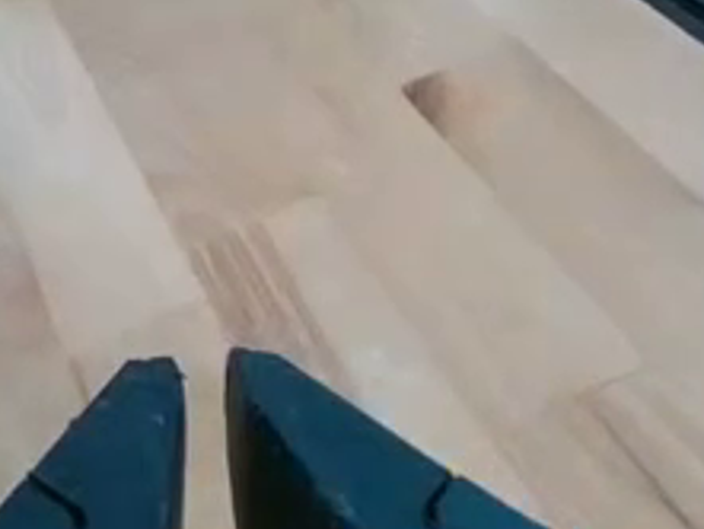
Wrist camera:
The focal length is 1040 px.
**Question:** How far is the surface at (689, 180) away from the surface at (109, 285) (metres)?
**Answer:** approx. 0.176 meters

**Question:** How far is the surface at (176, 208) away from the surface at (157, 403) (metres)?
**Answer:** approx. 0.259 meters

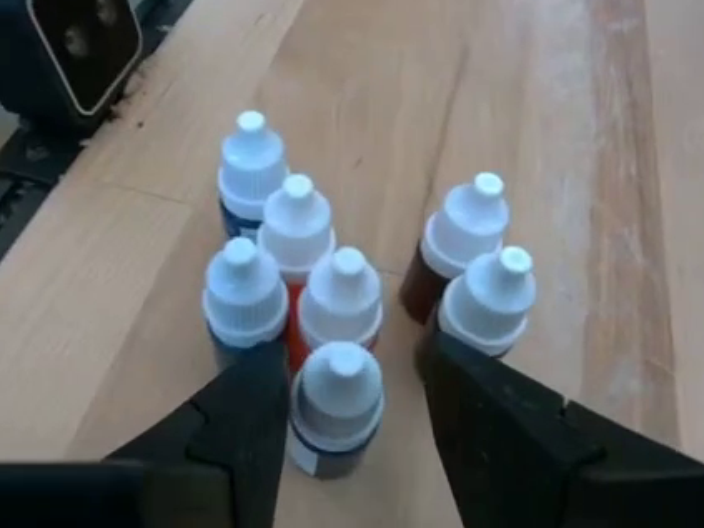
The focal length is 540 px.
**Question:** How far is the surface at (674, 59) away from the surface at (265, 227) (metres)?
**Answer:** approx. 0.198 meters

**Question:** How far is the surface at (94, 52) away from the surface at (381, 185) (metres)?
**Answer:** approx. 0.098 meters

